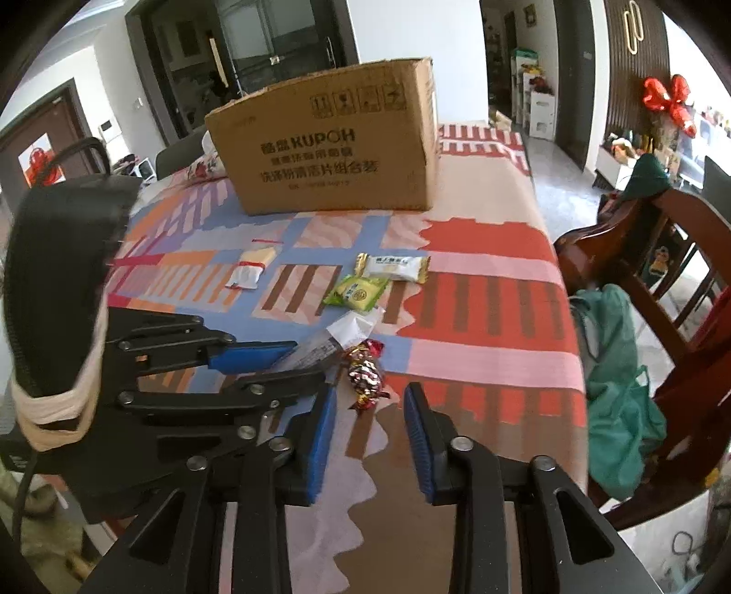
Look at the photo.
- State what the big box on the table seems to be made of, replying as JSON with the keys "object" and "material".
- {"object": "box", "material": "cardboard"}
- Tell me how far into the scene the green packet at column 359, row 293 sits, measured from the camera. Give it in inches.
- 7.2 inches
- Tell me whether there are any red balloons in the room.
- Yes, there are shiny red balloons in the background on the right.
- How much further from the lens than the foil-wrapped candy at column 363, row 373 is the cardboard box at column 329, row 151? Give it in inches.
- 3.5 inches
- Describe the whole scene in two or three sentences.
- A gripper with black and blue fingers reaches over a table covered with a colourful patterned cloth, where several small wrapped items are scattered. A box printed with dark text stands at the far end of the table. A wooden chair with green fabric on it is to the right, and doorways and shelves are visible in the background.
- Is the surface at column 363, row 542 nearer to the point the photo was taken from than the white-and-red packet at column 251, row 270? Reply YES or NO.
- YES
